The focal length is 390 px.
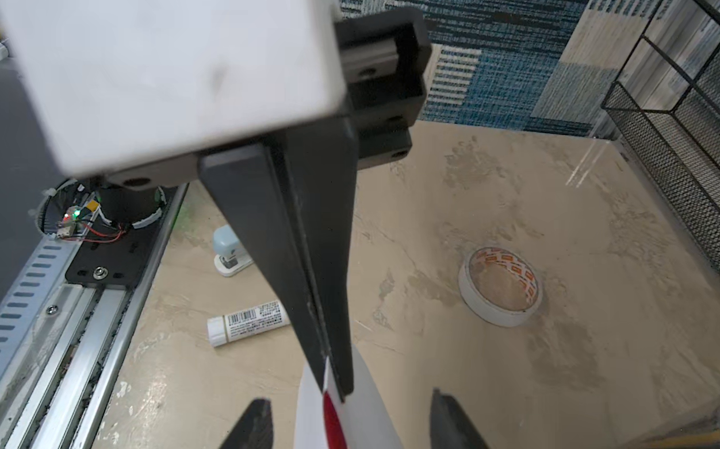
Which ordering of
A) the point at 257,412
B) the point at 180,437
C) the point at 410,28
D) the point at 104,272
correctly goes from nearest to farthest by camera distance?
the point at 257,412
the point at 410,28
the point at 180,437
the point at 104,272

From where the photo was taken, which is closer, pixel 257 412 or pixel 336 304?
pixel 257 412

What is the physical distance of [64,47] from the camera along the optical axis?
3.7 cm

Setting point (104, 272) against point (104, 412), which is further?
point (104, 272)

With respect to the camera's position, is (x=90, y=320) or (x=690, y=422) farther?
(x=90, y=320)

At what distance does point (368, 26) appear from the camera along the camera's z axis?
11.3 centimetres

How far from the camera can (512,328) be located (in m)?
0.44

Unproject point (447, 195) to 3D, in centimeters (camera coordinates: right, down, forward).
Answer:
(12.5, -4.0, 56.2)

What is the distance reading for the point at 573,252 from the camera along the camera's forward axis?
527mm

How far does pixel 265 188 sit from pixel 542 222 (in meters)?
0.53

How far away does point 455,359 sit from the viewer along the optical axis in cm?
40.8

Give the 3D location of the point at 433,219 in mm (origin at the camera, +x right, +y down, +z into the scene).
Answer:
(99, -8, 529)

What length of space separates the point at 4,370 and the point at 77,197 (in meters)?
0.19

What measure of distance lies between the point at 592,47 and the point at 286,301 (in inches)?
29.60

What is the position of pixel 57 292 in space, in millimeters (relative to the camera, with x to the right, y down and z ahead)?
(-306, 64, 390)

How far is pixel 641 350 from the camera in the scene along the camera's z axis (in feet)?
1.47

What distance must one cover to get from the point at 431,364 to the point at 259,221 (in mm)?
336

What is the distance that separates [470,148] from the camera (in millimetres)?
641

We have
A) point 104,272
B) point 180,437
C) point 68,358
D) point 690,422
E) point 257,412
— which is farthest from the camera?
point 104,272

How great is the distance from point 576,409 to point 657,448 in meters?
0.09

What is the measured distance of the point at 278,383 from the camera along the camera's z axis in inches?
14.55

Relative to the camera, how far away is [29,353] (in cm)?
35.5

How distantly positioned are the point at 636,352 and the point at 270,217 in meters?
0.49
